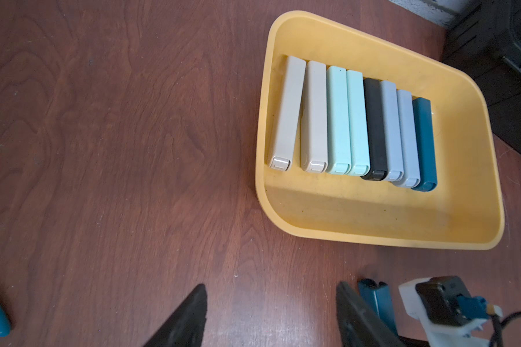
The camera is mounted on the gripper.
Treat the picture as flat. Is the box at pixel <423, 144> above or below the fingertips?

above

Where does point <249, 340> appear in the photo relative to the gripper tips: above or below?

below

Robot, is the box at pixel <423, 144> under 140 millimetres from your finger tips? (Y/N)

N

